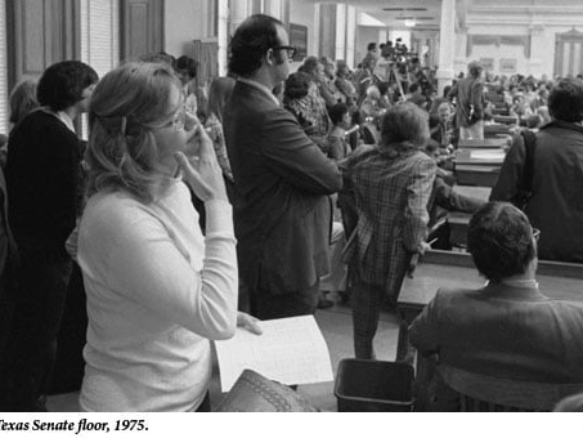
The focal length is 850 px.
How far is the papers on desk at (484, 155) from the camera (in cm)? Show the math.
Edge pixels: (469, 153), (504, 155)
Real size ≈ 23.4 cm
Size in pixels = √((504 − 469)² + (155 − 153)²) = 35 px
Distance from the camera = focal length × real size / size in pixels = 850 × 23.4 / 35 = 568.3 cm
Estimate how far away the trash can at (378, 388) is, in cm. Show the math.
Edge pixels: (333, 386), (413, 386)
Real size ≈ 22.7 cm
Size in pixels = 413 − 333 = 80 px
Distance from the camera = focal length × real size / size in pixels = 850 × 22.7 / 80 = 241.2 cm
